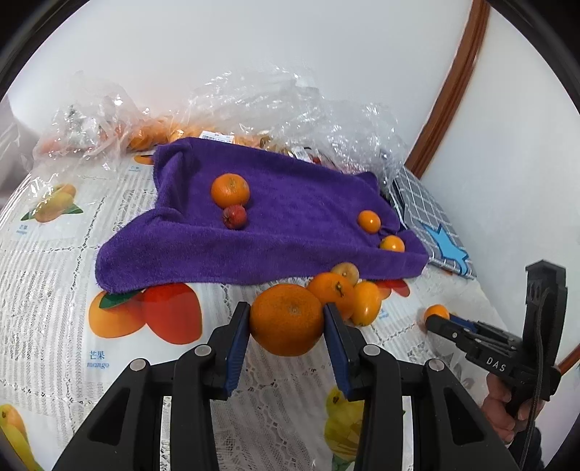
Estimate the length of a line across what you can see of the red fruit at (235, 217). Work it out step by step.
Actual span ≈ 2.3 cm
Opposite edges: (222, 217), (246, 217)
Span in pixels = 246 − 222 = 24 px
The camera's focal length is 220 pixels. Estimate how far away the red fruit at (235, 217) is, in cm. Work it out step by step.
Depth = focal length × actual span / span in pixels = 220 × 2.3 / 24 = 21.1 cm
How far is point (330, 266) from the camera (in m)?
0.201
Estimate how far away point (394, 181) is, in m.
0.437
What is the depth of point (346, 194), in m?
0.381
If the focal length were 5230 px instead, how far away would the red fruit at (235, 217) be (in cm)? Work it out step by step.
Depth = focal length × actual span / span in pixels = 5230 × 2.3 / 24 = 501.2 cm
